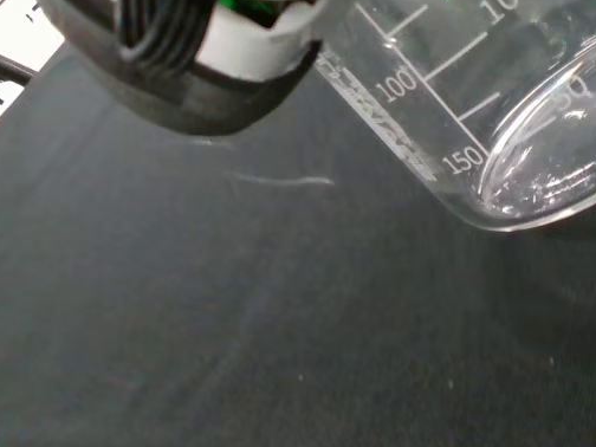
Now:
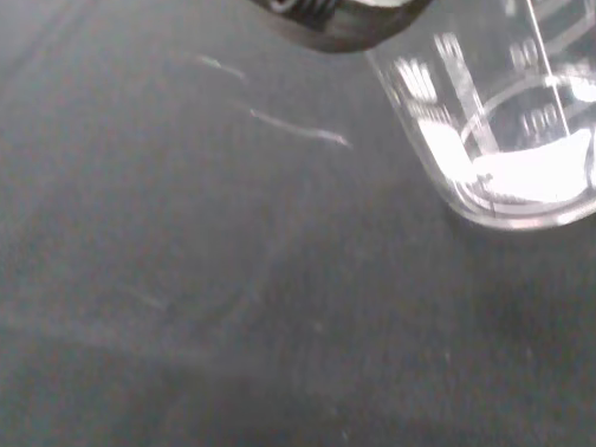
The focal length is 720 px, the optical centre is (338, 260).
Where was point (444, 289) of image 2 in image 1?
[441, 307]
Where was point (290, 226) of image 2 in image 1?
[272, 276]
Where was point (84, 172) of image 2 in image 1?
[77, 269]
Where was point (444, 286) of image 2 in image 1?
[441, 305]
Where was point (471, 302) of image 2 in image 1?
[474, 315]
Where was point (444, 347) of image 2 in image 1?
[444, 373]
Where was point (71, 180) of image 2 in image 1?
[64, 279]
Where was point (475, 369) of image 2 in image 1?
[484, 392]
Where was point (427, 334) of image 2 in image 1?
[424, 361]
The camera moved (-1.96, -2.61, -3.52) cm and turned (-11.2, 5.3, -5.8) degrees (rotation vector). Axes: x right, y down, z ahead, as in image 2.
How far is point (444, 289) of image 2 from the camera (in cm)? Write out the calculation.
Same point in image 1: (441, 307)
Lens distortion: small
Without the rotation = (441, 307) rotated by (11.2, -5.3, 5.8) degrees = (376, 173)
Disparity in y = 173 - 289 = -116 px
Pixels from centre = 173 - 260 = -87 px
Depth = (focal length * move down - pixels from centre * move ahead) / disparity = (720 * (-2.61) - (-87) * (-3.52)) / (-116) = (-1879.2 - 306.24) / (-116) = -2185.44 / (-116) = 18.8 cm
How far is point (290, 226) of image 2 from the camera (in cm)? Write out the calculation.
Same point in image 1: (272, 276)
Lens distortion: small
Without the rotation = (272, 276) rotated by (11.2, -5.3, 5.8) degrees = (208, 123)
Disparity in y = 123 - 226 = -103 px
Pixels from centre = 123 - 260 = -137 px
Depth = (focal length * move down - pixels from centre * move ahead) / disparity = (720 * (-2.61) - (-137) * (-3.52)) / (-103) = (-1879.2 - 482.24) / (-103) = -2361.44 / (-103) = 22.9 cm
